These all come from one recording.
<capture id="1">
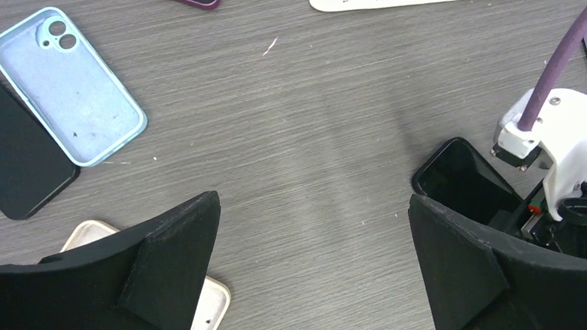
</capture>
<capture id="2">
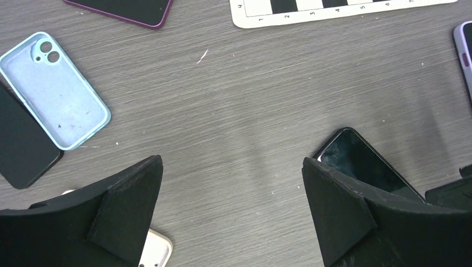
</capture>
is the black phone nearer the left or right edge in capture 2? left
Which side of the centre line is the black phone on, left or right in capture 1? left
